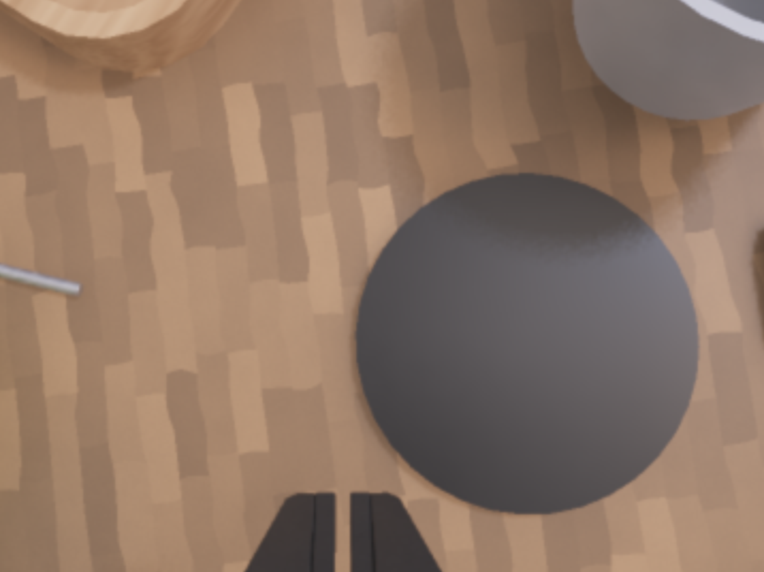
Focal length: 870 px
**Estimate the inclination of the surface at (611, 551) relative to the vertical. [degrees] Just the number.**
90

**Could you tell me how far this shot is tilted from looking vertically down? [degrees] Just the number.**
6

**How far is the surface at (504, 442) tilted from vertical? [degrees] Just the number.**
90

